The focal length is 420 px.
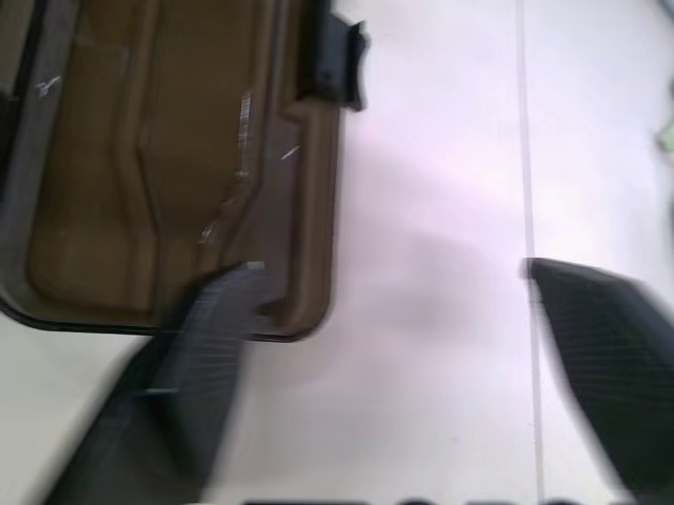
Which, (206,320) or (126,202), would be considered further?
(126,202)

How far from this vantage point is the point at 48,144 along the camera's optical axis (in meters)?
0.09

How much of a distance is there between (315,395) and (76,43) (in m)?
0.11

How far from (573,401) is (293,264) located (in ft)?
0.25

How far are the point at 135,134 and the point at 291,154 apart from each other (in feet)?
0.14

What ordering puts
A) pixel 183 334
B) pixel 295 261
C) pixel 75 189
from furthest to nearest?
1. pixel 295 261
2. pixel 75 189
3. pixel 183 334

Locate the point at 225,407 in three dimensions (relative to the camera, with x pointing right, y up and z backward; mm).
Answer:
(-21, -29, -77)

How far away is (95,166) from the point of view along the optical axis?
3.84 inches

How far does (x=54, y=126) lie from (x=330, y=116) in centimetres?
7.8

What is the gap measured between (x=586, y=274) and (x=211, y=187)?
92 mm

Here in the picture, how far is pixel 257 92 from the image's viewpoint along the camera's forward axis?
0.13m

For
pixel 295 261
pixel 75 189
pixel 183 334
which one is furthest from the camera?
pixel 295 261

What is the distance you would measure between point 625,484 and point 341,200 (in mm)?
105

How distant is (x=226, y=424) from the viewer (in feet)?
0.25

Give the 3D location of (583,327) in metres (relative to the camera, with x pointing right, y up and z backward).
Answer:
(0.046, -0.014, -0.078)

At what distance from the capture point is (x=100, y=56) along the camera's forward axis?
0.338 ft

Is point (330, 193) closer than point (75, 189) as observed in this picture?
No

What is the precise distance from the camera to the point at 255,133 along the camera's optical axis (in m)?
0.12

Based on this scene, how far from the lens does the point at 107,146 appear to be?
100mm

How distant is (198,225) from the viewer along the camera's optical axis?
111 millimetres

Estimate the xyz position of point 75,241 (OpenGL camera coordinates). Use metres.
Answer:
(-0.059, 0.003, -0.092)

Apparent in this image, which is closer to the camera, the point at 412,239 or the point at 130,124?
the point at 130,124

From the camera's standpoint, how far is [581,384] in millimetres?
78
